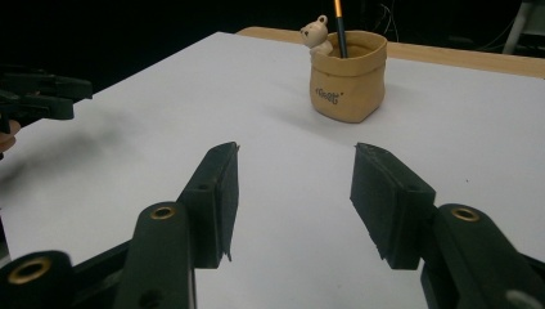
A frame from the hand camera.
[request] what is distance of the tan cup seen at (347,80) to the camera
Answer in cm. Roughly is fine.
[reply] 28 cm from the camera.
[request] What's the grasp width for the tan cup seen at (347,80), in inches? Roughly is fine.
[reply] That'd be about 3 in.
